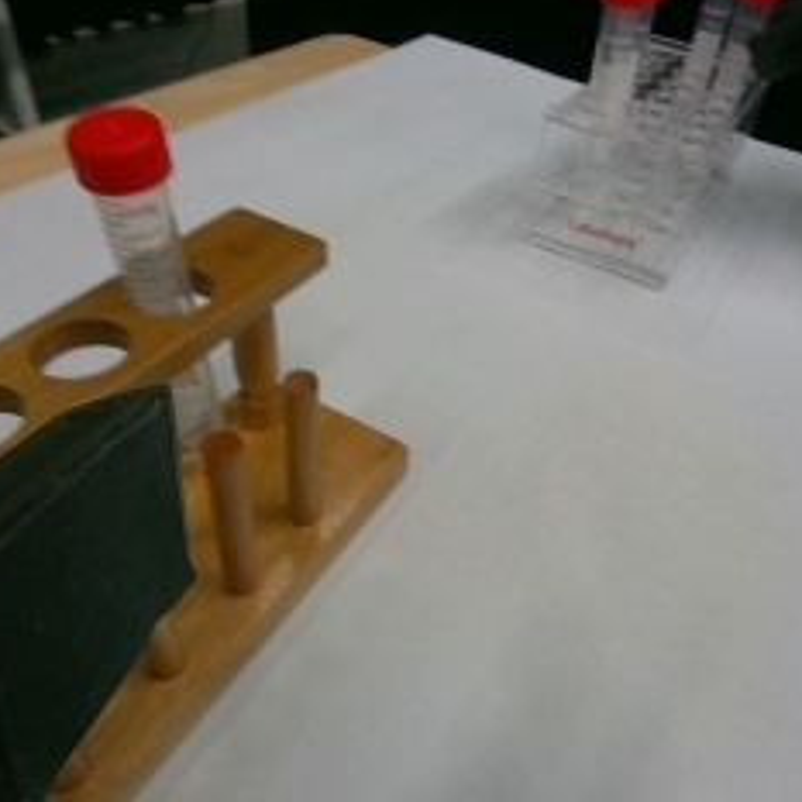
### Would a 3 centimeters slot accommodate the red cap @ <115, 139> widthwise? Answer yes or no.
Yes

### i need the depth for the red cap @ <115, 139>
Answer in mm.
160

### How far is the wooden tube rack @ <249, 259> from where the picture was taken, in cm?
21.3

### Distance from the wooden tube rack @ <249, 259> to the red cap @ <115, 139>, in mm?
57

